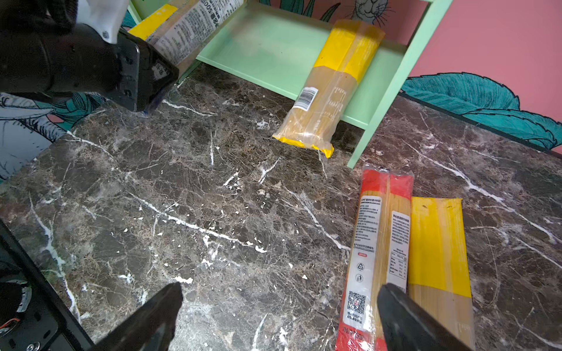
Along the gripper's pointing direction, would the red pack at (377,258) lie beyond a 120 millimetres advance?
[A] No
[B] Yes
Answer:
[B]
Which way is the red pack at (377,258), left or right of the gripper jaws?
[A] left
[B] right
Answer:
[B]
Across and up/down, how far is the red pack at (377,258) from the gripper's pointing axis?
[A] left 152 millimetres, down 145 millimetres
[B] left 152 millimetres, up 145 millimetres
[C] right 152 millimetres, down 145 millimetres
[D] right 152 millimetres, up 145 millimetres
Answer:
[C]
